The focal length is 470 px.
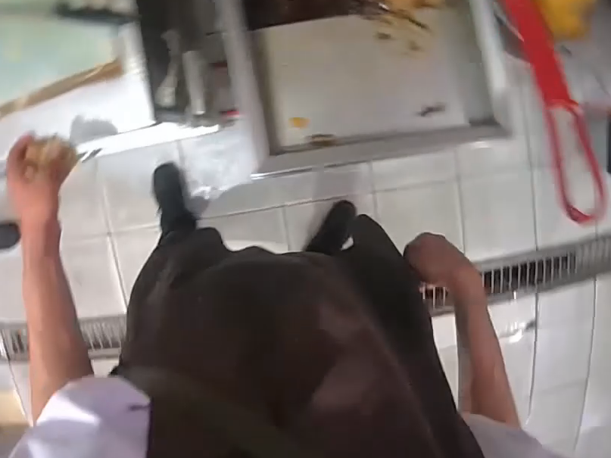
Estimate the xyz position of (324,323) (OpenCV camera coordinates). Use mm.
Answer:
(16, 71, 350)

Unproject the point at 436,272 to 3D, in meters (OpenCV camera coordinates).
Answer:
(0.164, 0.053, 0.561)

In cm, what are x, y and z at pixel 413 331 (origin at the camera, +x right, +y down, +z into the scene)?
(9.6, 8.8, 39.6)

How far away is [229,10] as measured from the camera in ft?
1.973

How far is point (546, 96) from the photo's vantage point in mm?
328

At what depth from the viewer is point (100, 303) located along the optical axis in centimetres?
155.3

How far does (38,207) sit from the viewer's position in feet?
1.532

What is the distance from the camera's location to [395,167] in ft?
4.944

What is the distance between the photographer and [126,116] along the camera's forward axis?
0.633 m

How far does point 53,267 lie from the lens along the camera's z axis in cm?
46.0

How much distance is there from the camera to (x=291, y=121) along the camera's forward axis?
71.3cm

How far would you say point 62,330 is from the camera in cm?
43.9
